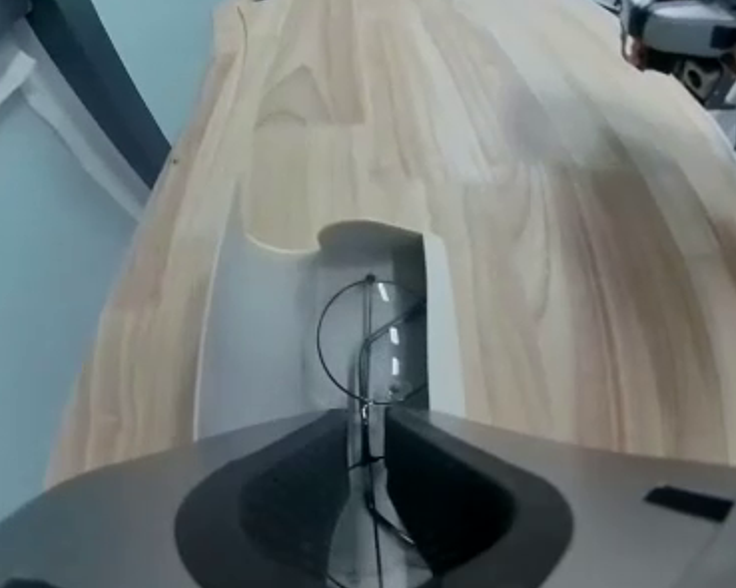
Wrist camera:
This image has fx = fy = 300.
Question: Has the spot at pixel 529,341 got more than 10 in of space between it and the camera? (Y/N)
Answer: N

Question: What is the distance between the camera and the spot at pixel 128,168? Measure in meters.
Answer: Somewhere near 0.472 m.

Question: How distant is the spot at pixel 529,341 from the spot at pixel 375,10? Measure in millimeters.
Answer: I get 371 mm.

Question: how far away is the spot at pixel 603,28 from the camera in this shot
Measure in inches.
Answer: Maybe 12.5 in.

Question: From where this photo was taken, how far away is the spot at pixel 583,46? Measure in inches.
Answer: The depth is 10.6 in.

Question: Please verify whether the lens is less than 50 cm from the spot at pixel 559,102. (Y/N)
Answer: Y

